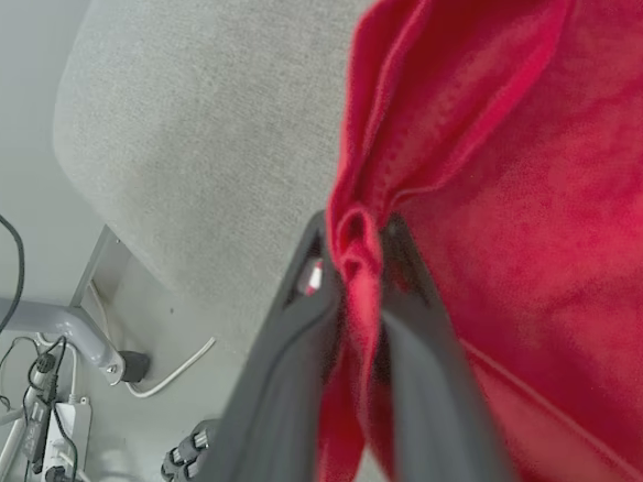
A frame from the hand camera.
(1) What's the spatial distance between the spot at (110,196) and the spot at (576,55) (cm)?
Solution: Looks like 33.3 centimetres.
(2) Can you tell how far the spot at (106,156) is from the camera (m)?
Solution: The depth is 0.401 metres.
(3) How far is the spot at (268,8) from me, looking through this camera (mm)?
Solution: The depth is 279 millimetres.
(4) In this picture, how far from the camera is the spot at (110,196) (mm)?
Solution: It's roughly 392 millimetres from the lens.
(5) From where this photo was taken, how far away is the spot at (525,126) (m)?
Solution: 0.155 metres or so.
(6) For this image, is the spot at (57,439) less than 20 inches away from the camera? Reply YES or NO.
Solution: NO
